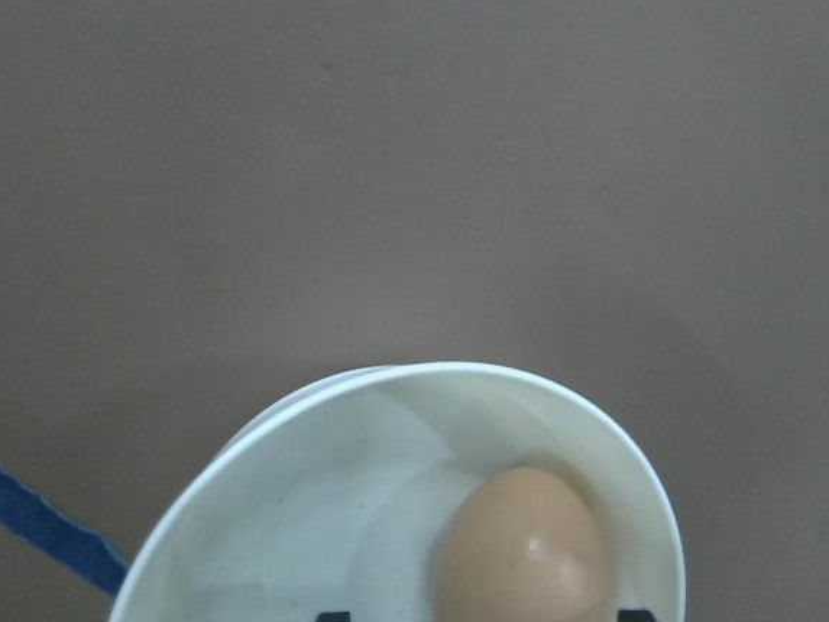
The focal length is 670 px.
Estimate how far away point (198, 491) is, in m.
0.158
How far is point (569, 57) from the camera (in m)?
0.184
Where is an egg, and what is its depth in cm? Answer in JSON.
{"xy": [521, 557], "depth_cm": 16.2}
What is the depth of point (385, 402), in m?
0.176
